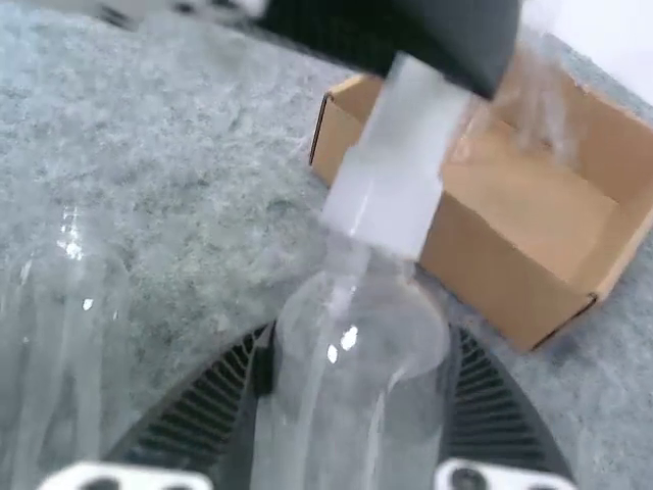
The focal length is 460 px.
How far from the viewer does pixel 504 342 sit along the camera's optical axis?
9.19 inches

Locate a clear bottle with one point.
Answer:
(357, 388)

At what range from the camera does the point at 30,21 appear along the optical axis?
0.299 m

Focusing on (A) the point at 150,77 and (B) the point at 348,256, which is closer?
(B) the point at 348,256

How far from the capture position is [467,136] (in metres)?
0.326

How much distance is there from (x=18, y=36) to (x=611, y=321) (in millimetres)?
394

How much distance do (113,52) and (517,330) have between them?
29.4 cm

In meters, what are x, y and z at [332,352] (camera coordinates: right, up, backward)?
(-0.001, -0.024, -0.105)

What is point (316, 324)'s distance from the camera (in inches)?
4.21

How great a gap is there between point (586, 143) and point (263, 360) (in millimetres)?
282

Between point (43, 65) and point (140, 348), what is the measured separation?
19.7 centimetres

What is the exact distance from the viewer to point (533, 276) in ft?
0.660

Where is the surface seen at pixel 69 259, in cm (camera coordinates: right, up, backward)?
(-11.9, -0.6, -20.7)

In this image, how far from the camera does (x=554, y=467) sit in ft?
0.256

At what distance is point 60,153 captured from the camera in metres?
0.240

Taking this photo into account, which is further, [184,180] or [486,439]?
[184,180]

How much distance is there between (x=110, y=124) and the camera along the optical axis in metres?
0.260
